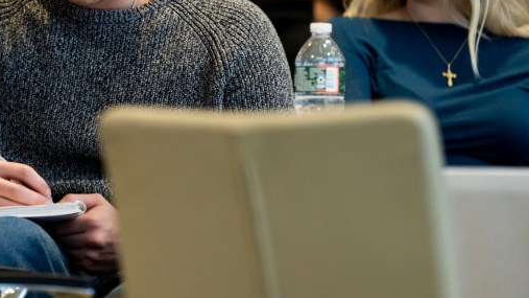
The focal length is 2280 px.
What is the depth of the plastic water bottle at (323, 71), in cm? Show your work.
Edge pixels: (318, 22), (318, 110)
Actual size: about 21.1 cm
Size in the image = 110 - 22 = 88 px
Depth = focal length * actual size / size in the image = 2280 * 21.1 / 88 = 546.7 cm
